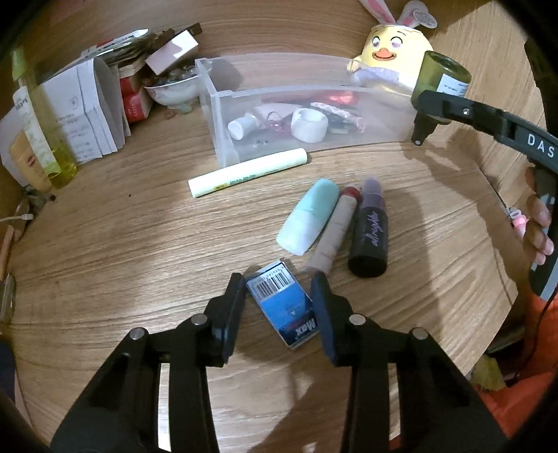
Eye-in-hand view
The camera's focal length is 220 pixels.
### Quick one: is the blue box under 0.065 m wide?
yes

### At what distance from the camera does the blue box appear?
0.114 m

